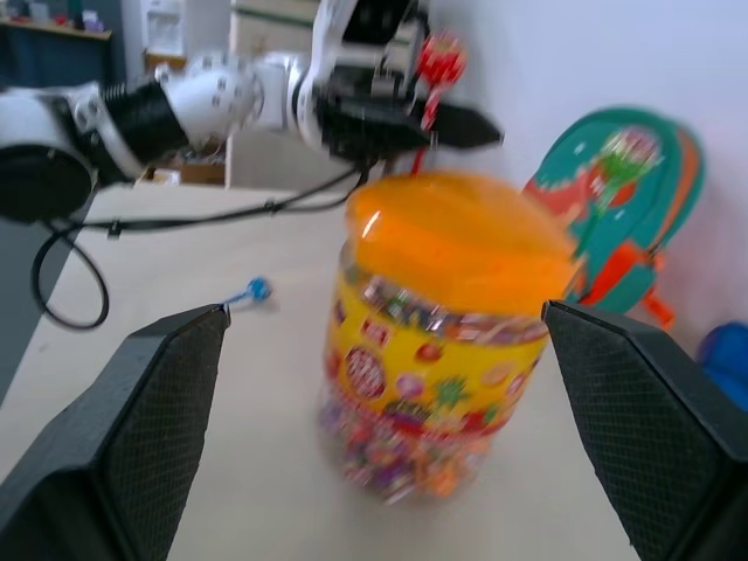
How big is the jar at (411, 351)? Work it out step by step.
Real size ~ 22.5 cm
Endpoints: (354, 481), (489, 179)
Size in pixels = sqrt((489 - 354)**2 + (481 - 179)**2) = 331 px
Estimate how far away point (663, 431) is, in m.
0.065
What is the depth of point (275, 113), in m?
0.347
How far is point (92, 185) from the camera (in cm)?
31.9
